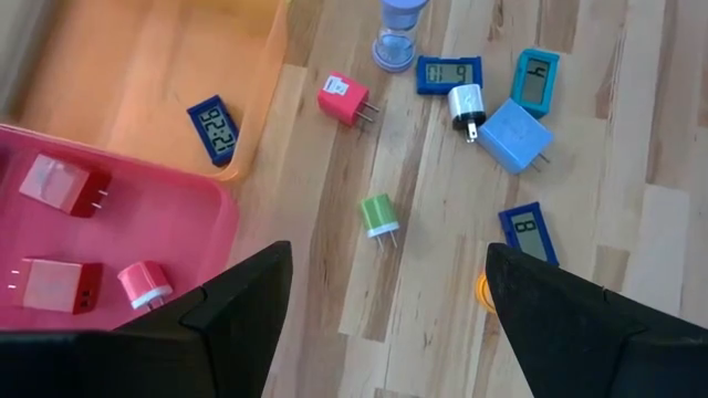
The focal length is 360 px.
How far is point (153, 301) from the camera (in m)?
0.316
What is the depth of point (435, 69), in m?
0.354
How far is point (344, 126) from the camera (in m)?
0.359
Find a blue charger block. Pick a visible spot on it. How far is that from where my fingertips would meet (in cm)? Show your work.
Where the fingertips would meet: at (389, 265), depth: about 11.0 cm
Blue charger block: at (514, 138), depth: about 32.9 cm
Ahead = object depth - fingertip depth = 32.9 - 11.0 = 21.9 cm
Right of the fingertips: about 13.6 cm
Down from the fingertips: about -7.8 cm
Straight-line distance = sqrt(ahead^2 + right^2 + down^2) = sqrt(21.9^2 + 13.6^2 + (-7.8)^2) = 26.9 cm
